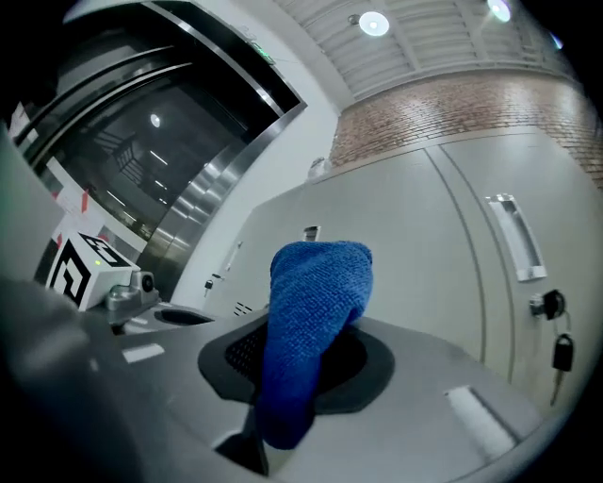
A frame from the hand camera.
Question: What's the camera depth reading for the spot at column 236, row 281?
[A] 21cm
[B] 33cm
Answer: B

Question: So which is further, the grey door at column 415, row 236 or the cloth at column 316, row 303?
[A] the cloth
[B] the grey door
Answer: B

Question: distance from camera to the spot at column 320, row 146?
[A] 365cm
[B] 76cm
[C] 216cm
[D] 128cm
Answer: D

